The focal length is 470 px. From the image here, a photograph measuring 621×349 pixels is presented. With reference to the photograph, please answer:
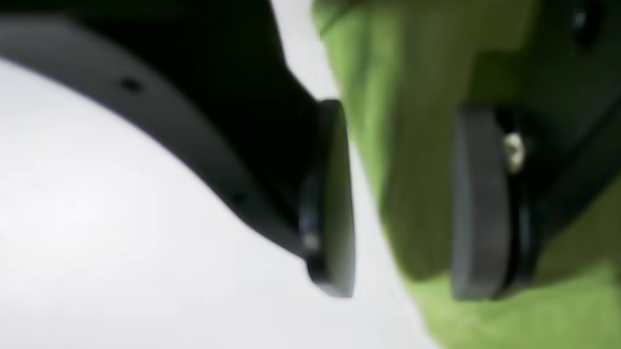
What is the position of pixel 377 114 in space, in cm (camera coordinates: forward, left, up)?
(13.2, -1.8, 1.7)

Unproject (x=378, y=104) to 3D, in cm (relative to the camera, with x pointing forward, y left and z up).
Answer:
(13.2, -1.8, 2.0)

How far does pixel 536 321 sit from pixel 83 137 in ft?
0.449

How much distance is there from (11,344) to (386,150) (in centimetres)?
11.5

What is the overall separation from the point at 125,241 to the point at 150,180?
0.71 inches

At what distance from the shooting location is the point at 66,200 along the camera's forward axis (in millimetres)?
145

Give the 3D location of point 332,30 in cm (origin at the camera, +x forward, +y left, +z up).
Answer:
(13.7, -0.6, 4.0)

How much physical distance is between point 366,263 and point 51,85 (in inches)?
3.82

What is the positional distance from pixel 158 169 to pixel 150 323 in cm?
4.3

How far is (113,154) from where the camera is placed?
5.70 inches

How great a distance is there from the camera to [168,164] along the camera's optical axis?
0.143 meters

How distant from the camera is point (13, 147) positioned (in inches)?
5.82

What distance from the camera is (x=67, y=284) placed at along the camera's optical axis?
0.473 feet

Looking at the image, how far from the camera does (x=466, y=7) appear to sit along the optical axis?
0.129m

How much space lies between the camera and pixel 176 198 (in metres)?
0.142

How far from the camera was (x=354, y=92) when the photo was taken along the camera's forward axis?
13.4cm

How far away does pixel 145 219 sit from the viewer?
143 millimetres
